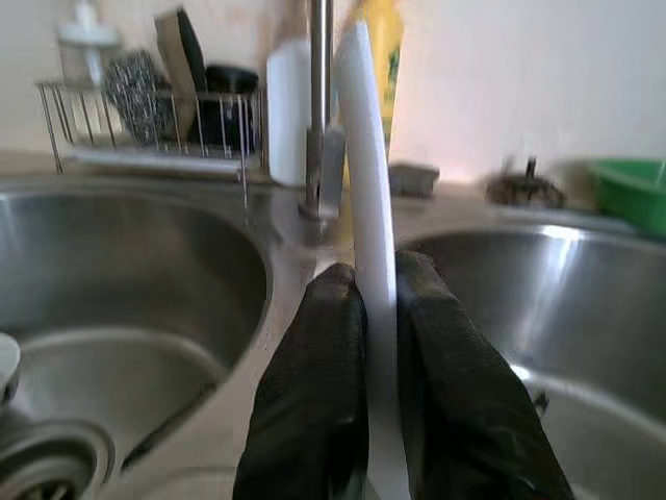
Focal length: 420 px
what is distance of the spot at <364, 156> to the camera
=> About 81 millimetres.
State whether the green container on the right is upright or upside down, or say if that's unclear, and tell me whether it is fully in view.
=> It's cut off by the right edge of the photo, so it isn't fully in view, and which way up it is isn't clear.
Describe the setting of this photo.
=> It is a sink area with two metal basins in front of a pale wall.
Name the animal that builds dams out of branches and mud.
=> The beaver builds dams out of branches and mud.
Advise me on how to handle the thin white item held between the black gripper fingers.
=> Keep a steady, gentle grip on both of its flat faces so that it doesn't slip or bend.
Are the camera and point <193, 225> separated by more than 700 millimetres? Reply YES or NO.
=> NO.
